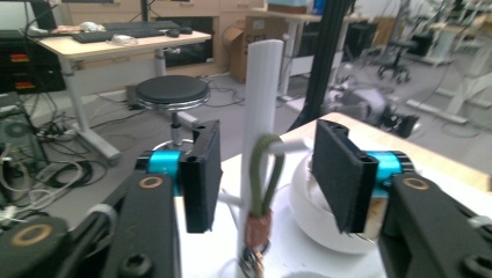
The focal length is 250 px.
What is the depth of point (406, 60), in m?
3.773
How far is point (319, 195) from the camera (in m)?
0.271
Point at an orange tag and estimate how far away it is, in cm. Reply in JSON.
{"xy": [259, 224], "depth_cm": 19.1}
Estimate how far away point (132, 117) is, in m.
1.872
